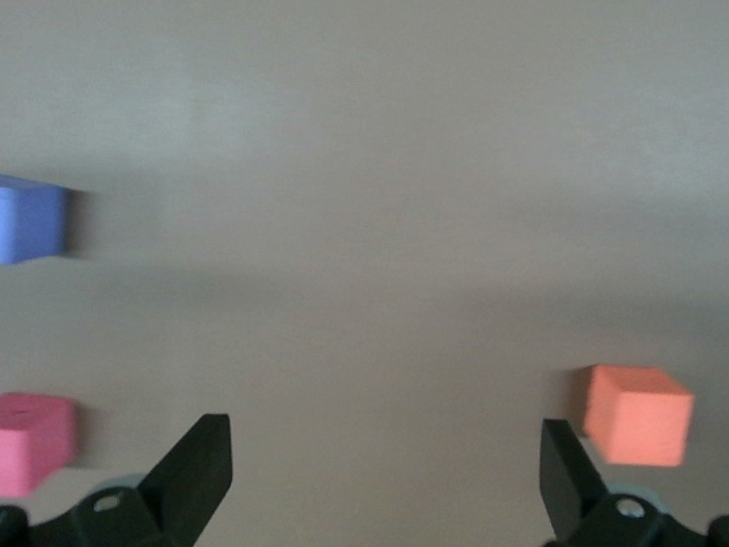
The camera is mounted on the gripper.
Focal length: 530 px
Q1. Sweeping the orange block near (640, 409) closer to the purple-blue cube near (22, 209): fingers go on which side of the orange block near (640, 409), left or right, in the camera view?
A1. right

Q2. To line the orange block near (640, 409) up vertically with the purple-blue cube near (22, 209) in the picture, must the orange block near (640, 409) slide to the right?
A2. no

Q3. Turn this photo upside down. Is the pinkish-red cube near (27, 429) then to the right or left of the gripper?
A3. right

